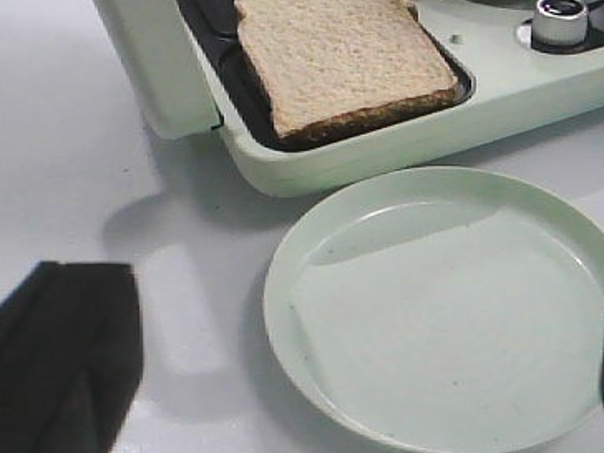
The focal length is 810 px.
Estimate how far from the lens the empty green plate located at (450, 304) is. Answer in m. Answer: about 0.418m
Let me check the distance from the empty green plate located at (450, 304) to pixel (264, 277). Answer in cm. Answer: about 10.1cm
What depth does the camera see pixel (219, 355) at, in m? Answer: about 0.413m
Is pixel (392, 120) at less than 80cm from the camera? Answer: yep
